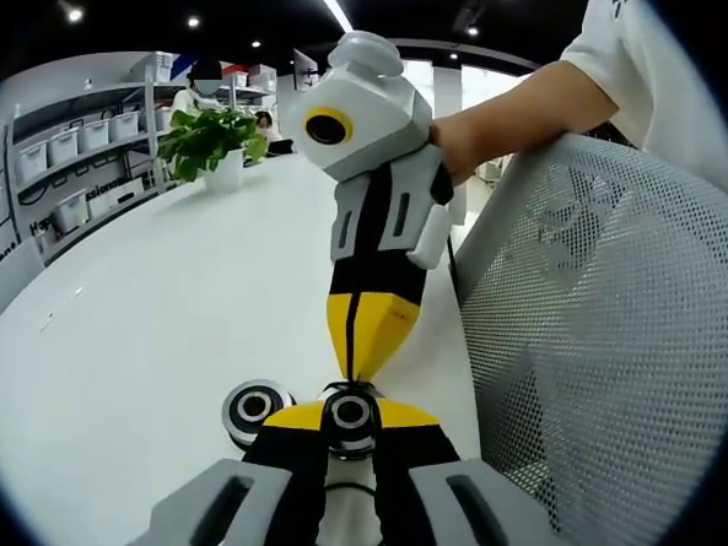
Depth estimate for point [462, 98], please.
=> 4.495 m.
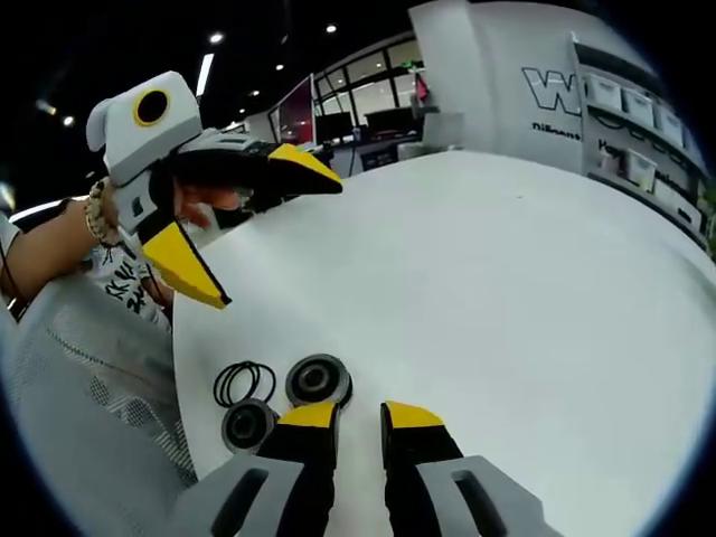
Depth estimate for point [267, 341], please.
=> 0.197 m.
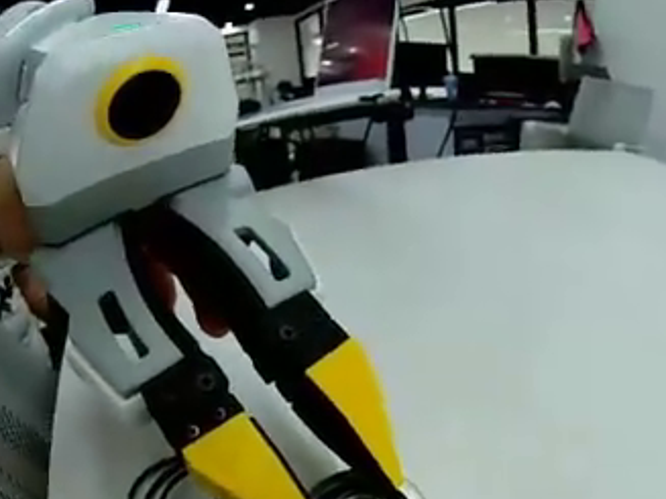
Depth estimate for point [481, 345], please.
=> 0.216 m.
